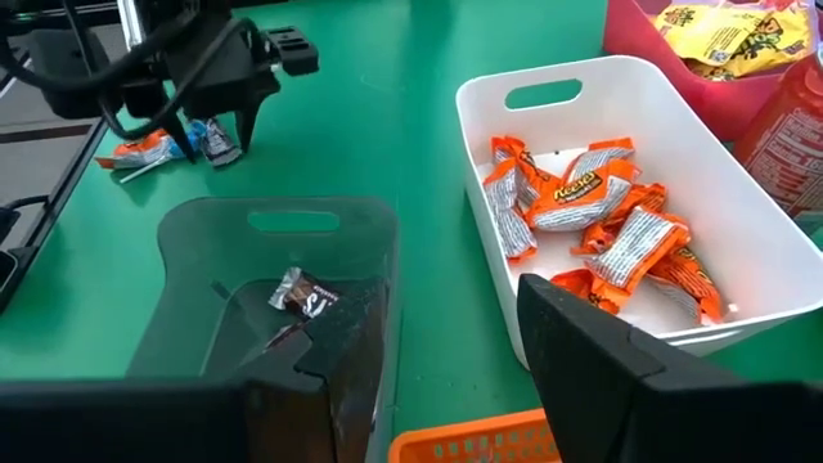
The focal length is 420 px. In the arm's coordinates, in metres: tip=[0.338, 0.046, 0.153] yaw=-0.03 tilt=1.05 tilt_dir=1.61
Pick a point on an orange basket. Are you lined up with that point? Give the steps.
Orange basket: pixel (509, 437)
Where the gripper would land, going straight down: (458, 441)
Offset right in the image ~ 0.022 m
Offset up in the image ~ -0.008 m
Image right, in the arm's axes = (cos(yaw), sin(yaw)) = (cos(-0.03), sin(-0.03)) = (1.000, -0.030)
Image up, in the arm's axes = (-sin(yaw), cos(yaw)) = (0.030, 1.000)
Move = offset right * image right + offset up * image up = 0.022 * (1.000, -0.030) + (-0.008) * (0.030, 1.000) = (0.022, -0.009) m
Goal = tip + move = (0.338, 0.046) + (0.022, -0.009) = (0.360, 0.037) m
Length of the move = sqrt(0.022**2 + (-0.009)**2) = 0.024 m
Lined up (within 0.02 m)? 0.024 >= 0.02, so no
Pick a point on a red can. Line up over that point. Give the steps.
Red can: pixel (778, 147)
Where the gripper would land, going straight down: (458, 441)
Offset right in the image ~ 0.182 m
Offset up in the image ~ 0.124 m
Image right, in the arm's axes = (cos(yaw), sin(yaw)) = (cos(-0.03), sin(-0.03)) = (1.000, -0.030)
Image up, in the arm's axes = (-sin(yaw), cos(yaw)) = (0.030, 1.000)
Move = offset right * image right + offset up * image up = 0.182 * (1.000, -0.030) + 0.124 * (0.030, 1.000) = (0.186, 0.119) m
Goal = tip + move = (0.338, 0.046) + (0.186, 0.119) = (0.524, 0.165) m
Length of the move = sqrt(0.186**2 + 0.119**2) = 0.221 m
Already lined up (within 0.02 m)? 0.221 >= 0.02, so no
